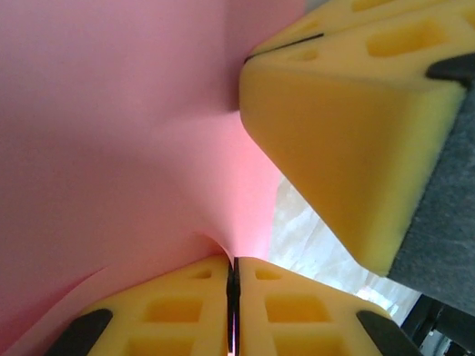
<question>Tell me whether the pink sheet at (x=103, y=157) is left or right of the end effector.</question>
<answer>From what I can see, left.</answer>
